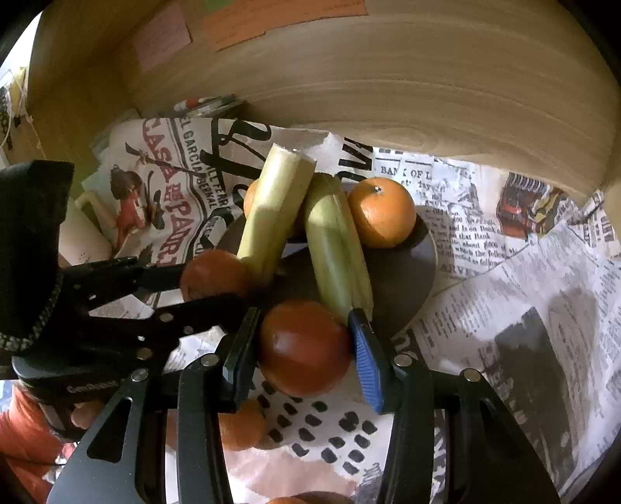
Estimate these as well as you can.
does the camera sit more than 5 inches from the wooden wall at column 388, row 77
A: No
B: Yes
B

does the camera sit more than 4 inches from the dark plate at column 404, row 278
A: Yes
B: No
A

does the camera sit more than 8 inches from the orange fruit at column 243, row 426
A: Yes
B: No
B

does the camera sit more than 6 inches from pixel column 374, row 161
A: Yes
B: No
A

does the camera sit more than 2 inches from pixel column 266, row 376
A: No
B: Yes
B

